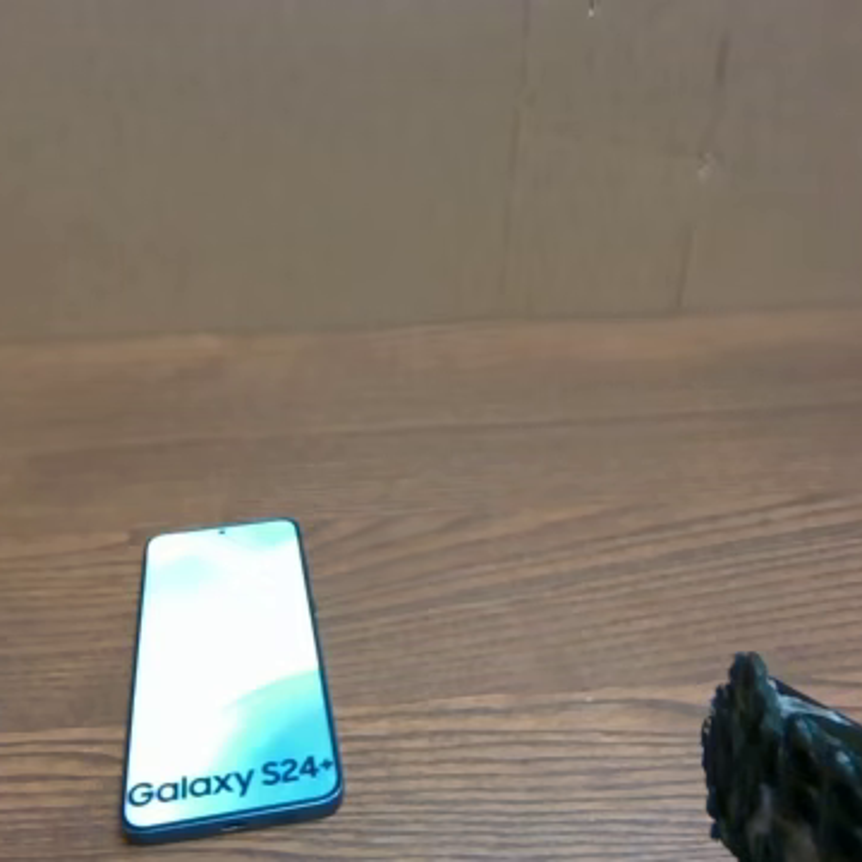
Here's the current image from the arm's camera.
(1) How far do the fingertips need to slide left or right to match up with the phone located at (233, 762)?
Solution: left by 1.6 inches
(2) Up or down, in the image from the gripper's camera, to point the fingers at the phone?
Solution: down
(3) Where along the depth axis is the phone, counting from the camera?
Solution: 10.6 inches
